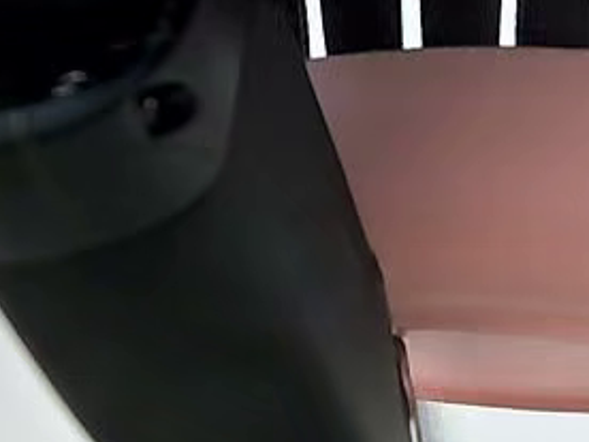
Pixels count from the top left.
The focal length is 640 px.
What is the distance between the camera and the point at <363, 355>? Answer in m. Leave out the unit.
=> 0.075
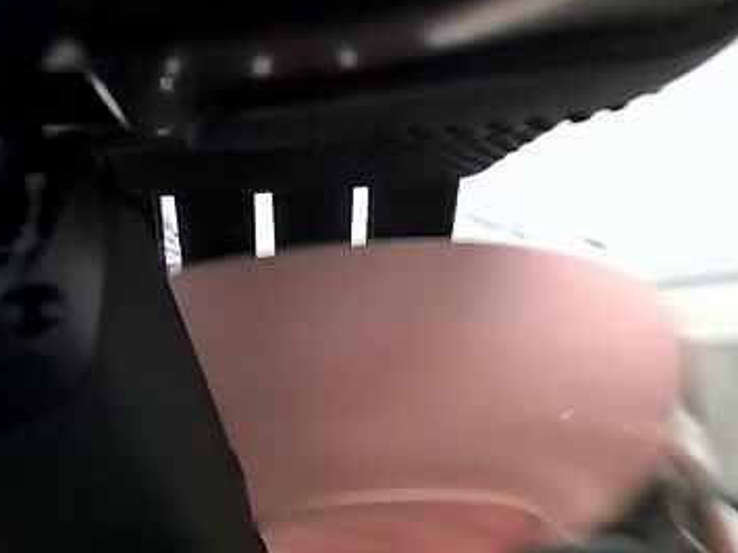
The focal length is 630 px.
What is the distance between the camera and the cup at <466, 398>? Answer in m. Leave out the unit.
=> 0.081
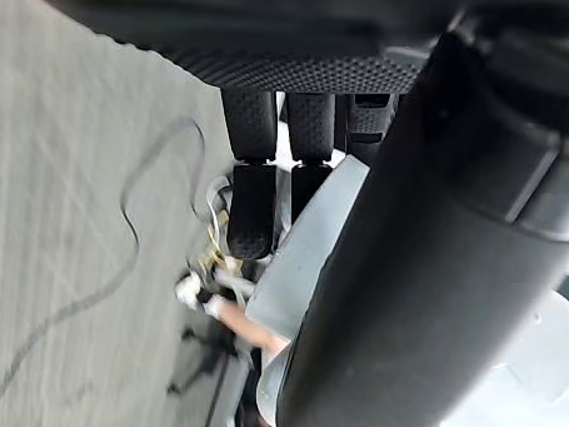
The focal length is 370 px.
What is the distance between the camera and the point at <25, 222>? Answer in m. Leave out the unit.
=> 0.966
